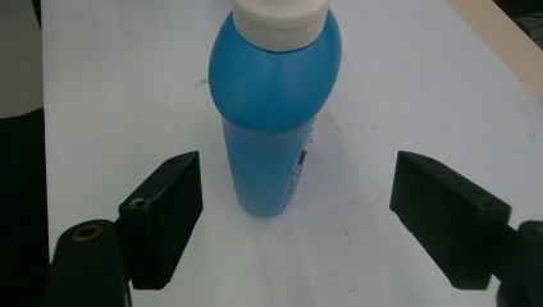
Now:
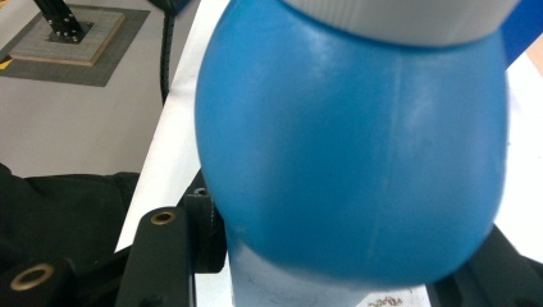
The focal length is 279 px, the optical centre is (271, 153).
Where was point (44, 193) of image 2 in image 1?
out of view
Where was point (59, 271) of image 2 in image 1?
on the gripper
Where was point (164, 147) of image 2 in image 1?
[57, 45]
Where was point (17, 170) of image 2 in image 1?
out of view
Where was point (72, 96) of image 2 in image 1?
out of view
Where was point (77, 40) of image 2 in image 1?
out of view
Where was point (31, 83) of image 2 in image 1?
out of view
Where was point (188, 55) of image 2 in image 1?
out of view
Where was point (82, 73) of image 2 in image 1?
out of view
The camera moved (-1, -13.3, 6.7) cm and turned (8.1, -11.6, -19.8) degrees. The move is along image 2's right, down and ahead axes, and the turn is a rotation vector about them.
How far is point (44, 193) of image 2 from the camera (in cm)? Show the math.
Match in image 1: out of view, so can't triangulate
Depth ≈ 35.0 cm
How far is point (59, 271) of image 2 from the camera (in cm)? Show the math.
Match in image 1: it moves with the camera, so can't triangulate
Depth ≈ 6.4 cm
